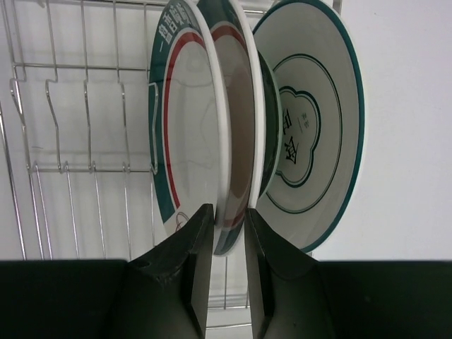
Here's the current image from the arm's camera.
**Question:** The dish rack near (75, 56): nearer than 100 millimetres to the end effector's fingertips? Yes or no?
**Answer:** No

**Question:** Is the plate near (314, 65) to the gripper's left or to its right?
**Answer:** Right

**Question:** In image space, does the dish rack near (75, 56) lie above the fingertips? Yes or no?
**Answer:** Yes

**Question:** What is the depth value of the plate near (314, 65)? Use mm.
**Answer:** 183 millimetres

